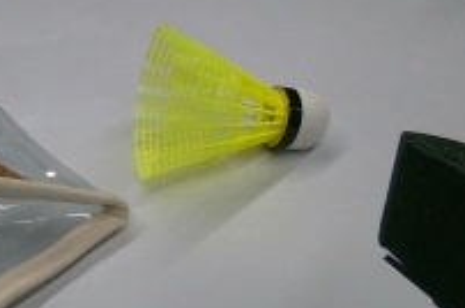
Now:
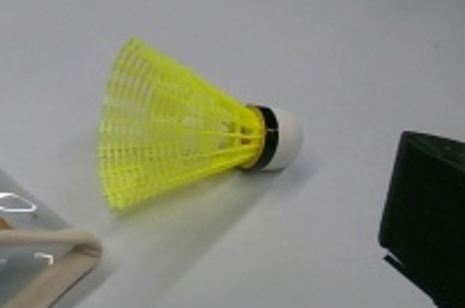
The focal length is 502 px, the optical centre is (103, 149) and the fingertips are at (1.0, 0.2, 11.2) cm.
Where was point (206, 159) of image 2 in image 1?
[230, 134]
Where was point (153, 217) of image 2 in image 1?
[181, 189]
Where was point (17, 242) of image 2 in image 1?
[49, 193]
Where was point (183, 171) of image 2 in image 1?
[205, 143]
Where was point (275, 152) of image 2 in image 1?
[299, 130]
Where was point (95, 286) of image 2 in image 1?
[123, 244]
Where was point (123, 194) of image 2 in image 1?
[149, 163]
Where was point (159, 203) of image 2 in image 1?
[189, 178]
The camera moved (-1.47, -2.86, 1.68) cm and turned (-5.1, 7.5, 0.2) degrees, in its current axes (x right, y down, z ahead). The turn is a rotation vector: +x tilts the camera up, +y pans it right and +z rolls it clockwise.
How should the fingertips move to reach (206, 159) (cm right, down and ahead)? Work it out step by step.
Same point in image 1: (230, 134)
Lens distortion: small
Corrected for the turn = (230, 134) rotated by (5.1, -7.5, -0.2) degrees = (162, 90)
Shift in y = 90 - 159 = -69 px
Pixels from centre = 90 - 149 = -59 px
Depth = (focal length * move down - pixels from centre * move ahead) / shift = (502 * (-2.86) - (-59) * 1.68) / (-69) = (-1435.72 - (-99.12)) / (-69) = -1336.6 / (-69) = 19.4 cm
Right of the camera = (x - centre x) * depth / focal length = (206 - 103) * 19.4 / 502 = 4.0 cm
Down from the camera = (y - centre y) * depth / focal length = (159 - 149) * 19.4 / 502 = 0.4 cm
From the fingertips = (right, down, depth) - fingertips = (4.0, 0.4, 19.4) - (1.0, 0.2, 11.2) = (3.0, 0.2, 8.2) cm
If I closed now, would that point be between the fingertips? no
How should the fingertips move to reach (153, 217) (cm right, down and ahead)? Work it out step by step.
Same point in image 1: (181, 189)
Lens distortion: small
Corrected for the turn = (181, 189) rotated by (5.1, -7.5, -0.2) degrees = (115, 144)
Shift in y = 144 - 217 = -73 px
Pixels from centre = 144 - 149 = -5 px
Depth = (focal length * move down - pixels from centre * move ahead) / shift = (502 * (-2.86) - (-5) * 1.68) / (-73) = (-1435.72 - (-8.4)) / (-73) = -1427.32 / (-73) = 19.6 cm
Right of the camera = (x - centre x) * depth / focal length = (153 - 103) * 19.6 / 502 = 2.0 cm
Down from the camera = (y - centre y) * depth / focal length = (217 - 149) * 19.6 / 502 = 2.7 cm
From the fingertips = (right, down, depth) - fingertips = (2.0, 2.7, 19.6) - (1.0, 0.2, 11.2) = (1.0, 2.5, 8.4) cm
If I closed now, would that point be between the fingertips? no
